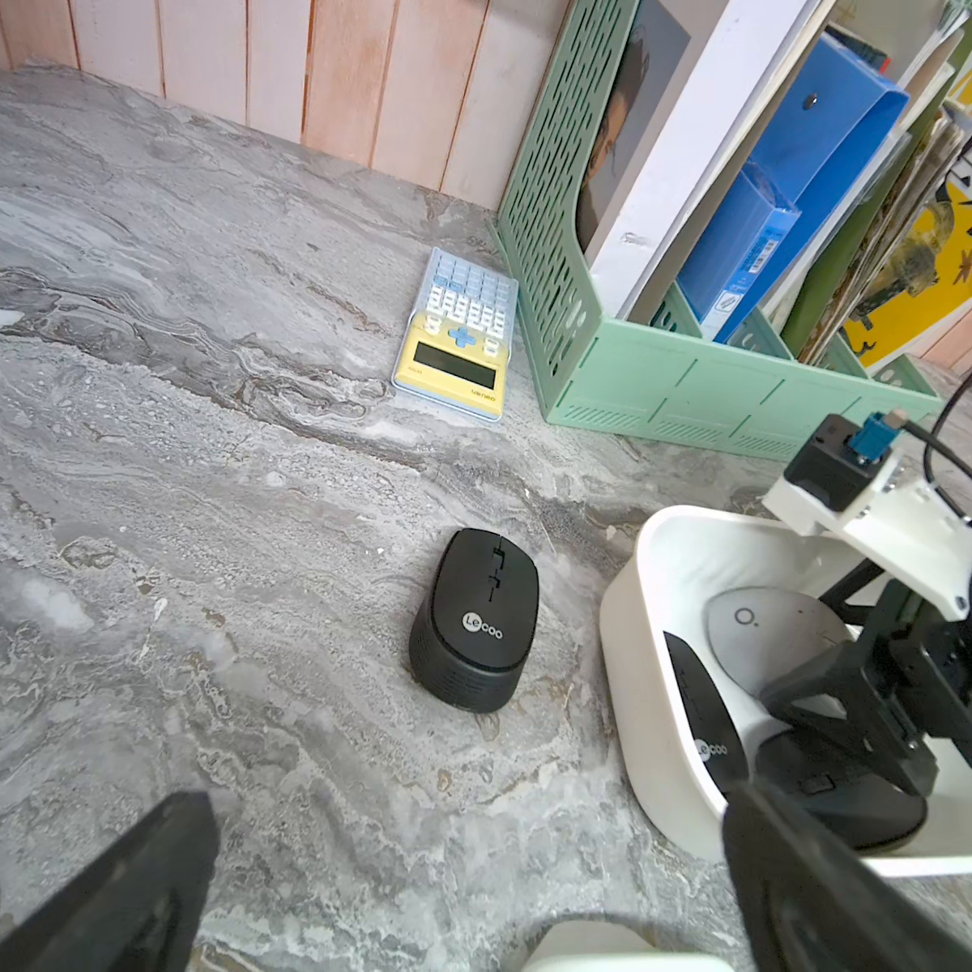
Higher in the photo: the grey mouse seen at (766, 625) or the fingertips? In the photo, the grey mouse seen at (766, 625) appears higher than the fingertips.
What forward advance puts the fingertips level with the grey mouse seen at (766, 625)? Around 183 millimetres to go.
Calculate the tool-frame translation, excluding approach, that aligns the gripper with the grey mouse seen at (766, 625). It's 169 millimetres right and 113 millimetres down.
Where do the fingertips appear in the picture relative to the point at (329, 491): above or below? The fingertips appear below the point at (329, 491) in the picture.
